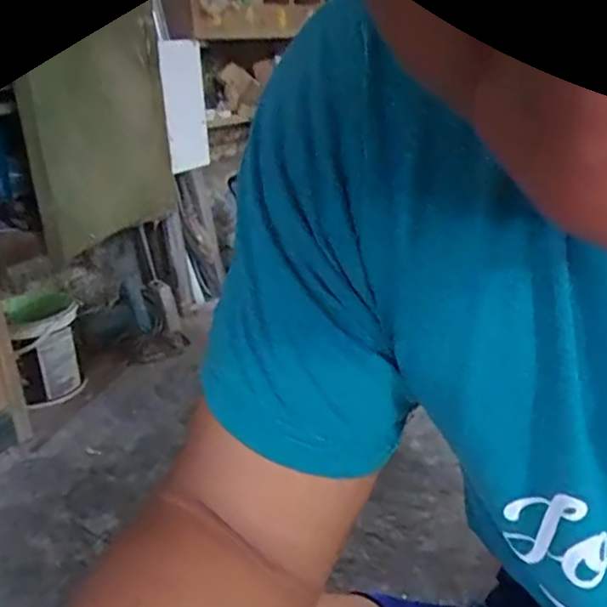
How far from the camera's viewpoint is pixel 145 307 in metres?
1.37

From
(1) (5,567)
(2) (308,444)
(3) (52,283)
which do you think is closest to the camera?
(2) (308,444)

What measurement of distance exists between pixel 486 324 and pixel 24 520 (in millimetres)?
944

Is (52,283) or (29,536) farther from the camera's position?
(52,283)

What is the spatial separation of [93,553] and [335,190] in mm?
836

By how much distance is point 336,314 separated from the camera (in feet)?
0.88

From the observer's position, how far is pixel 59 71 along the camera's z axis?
975 mm

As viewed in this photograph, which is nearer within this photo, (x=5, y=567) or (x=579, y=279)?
(x=579, y=279)

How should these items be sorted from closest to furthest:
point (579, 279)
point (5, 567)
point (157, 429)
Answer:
1. point (579, 279)
2. point (5, 567)
3. point (157, 429)

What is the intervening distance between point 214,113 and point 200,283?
0.43 meters

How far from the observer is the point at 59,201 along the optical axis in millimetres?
1017

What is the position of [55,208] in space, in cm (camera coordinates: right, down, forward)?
(-40.8, -15.6, 101.6)

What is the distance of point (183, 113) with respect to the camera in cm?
140.7

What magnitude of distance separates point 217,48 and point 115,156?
58.1cm

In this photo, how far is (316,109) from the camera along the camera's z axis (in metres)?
0.25

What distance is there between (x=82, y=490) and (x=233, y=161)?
43.21 inches

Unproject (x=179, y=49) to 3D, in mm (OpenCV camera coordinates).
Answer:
(-280, -574, 1395)

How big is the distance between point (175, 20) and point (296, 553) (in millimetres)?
1351

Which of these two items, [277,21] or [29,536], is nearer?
[29,536]

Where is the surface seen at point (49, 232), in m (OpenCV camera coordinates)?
(-0.430, -0.120, 1.045)

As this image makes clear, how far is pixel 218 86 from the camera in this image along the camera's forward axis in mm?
1568

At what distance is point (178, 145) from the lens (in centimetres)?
140.1

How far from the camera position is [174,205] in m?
1.53
